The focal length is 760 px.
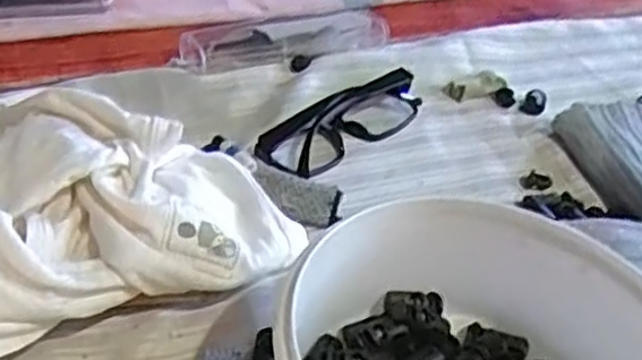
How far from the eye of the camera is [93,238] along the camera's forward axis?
1.186 feet

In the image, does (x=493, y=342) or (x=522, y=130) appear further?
(x=522, y=130)

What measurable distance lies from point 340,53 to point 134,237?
27.6 centimetres

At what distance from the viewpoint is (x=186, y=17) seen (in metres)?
0.607

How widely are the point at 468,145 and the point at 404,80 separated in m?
0.064

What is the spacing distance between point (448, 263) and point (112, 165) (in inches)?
6.78

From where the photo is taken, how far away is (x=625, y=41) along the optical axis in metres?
0.685

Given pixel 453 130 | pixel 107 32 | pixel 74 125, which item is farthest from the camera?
pixel 107 32

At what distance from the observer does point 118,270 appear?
0.345 meters

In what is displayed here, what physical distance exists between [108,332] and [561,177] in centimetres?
30.5

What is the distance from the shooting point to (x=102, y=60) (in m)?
0.576

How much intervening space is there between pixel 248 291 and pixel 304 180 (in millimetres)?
92

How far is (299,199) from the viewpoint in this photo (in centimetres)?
43.9

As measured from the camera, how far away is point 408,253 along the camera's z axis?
0.373 metres

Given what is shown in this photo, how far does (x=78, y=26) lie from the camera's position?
0.595 m

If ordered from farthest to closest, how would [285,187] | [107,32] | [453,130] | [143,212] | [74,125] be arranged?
1. [107,32]
2. [453,130]
3. [285,187]
4. [74,125]
5. [143,212]

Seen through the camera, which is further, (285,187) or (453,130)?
(453,130)

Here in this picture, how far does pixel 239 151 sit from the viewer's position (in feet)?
1.505

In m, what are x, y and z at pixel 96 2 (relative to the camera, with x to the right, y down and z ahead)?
(-0.184, -0.146, 0.603)

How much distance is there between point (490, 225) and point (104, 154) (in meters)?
0.188

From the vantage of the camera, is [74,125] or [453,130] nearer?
[74,125]

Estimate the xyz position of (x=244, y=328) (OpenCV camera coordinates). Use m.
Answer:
(-0.039, 0.073, 0.378)

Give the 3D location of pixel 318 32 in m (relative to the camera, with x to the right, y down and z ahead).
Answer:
(-0.002, -0.112, 0.577)
